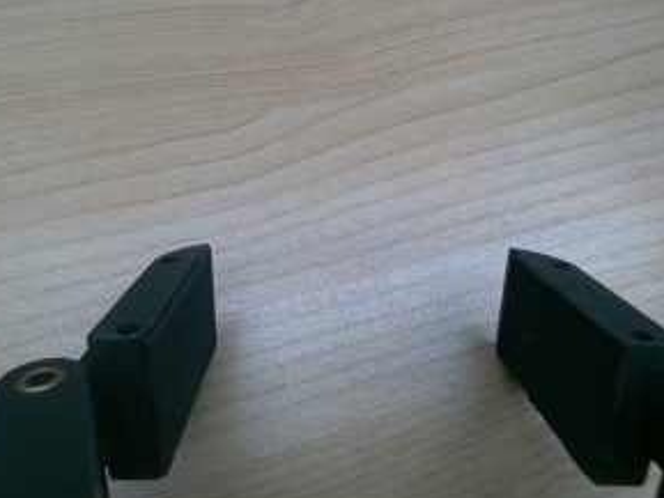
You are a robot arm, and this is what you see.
Q: nearer the camera? point (235,14) or point (612,416)
A: Point (612,416).
Q: How much farther off is point (644,138) than point (295,375)? A rough figure will do.
A: 0.04 meters.
Q: Let me know the depth of point (403,494). A rough figure will do.
A: 0.09 meters.
